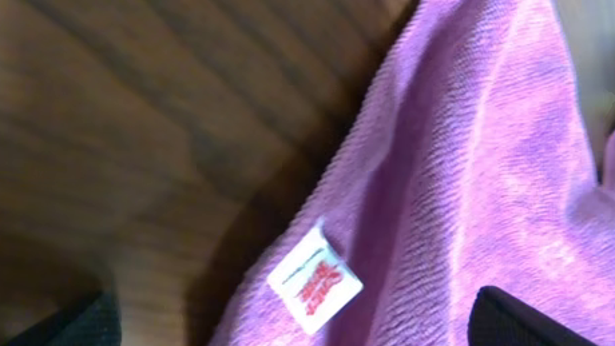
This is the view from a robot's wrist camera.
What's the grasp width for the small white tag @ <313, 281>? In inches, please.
0.8 in
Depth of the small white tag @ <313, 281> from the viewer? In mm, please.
132 mm
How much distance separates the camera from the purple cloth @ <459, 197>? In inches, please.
5.5 in
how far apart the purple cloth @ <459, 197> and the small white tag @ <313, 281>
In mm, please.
54 mm
